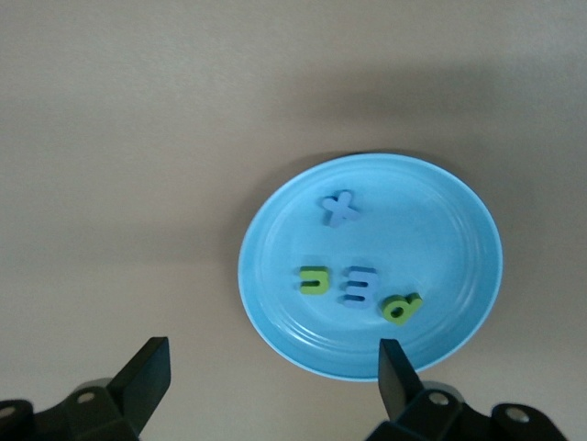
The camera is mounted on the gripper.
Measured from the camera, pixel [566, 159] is 0.259 m away.
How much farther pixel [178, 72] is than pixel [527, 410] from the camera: 0.154 m.
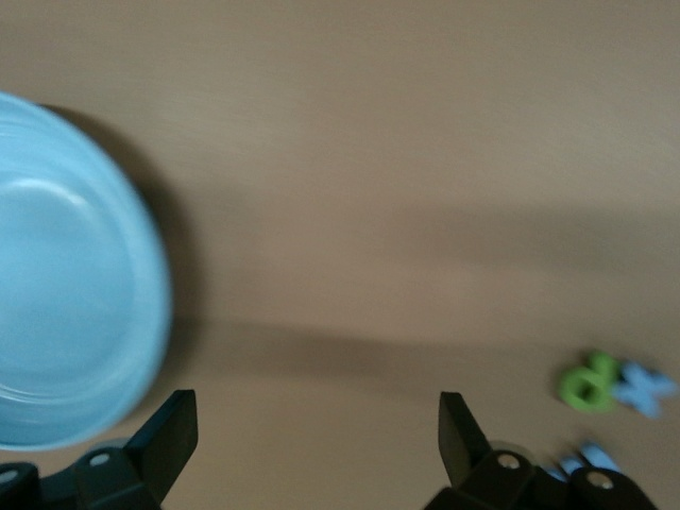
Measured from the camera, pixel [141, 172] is 0.224 m away.
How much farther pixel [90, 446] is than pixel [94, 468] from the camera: 0.162 m.
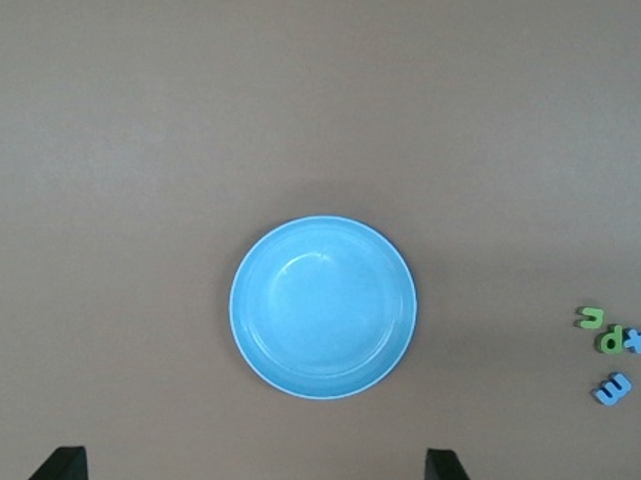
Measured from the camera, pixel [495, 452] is 0.655 m away.
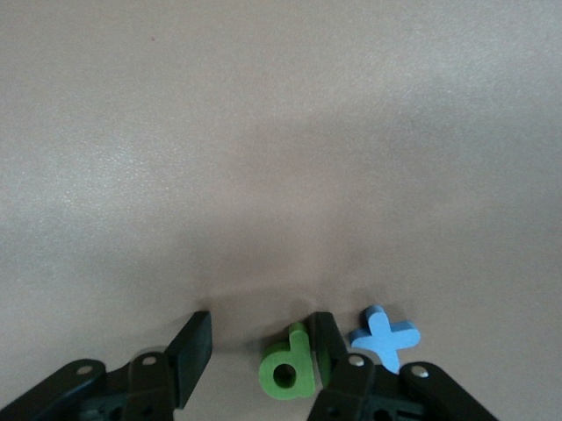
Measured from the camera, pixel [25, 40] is 0.135 m away.
